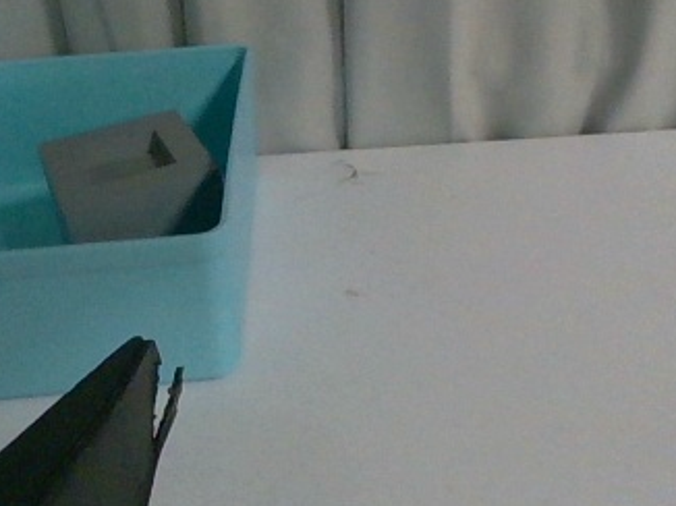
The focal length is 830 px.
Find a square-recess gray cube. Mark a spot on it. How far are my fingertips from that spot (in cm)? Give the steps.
Where the fingertips would meet: at (457, 344), depth ≈ 10.0 cm
Square-recess gray cube: at (139, 179), depth ≈ 47.3 cm
Forward = object depth − fingertip depth = 47.3 − 10.0 = 37.3 cm
Right of the fingertips ≈ -15.3 cm
Down from the fingertips ≈ -1.1 cm
Straight-line distance = √(forward² + right² + down²) = √(37.3² + (-15.3)² + (-1.1)²) = 40.3 cm
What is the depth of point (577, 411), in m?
0.427
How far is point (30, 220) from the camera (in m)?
0.586
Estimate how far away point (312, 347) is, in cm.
47.3
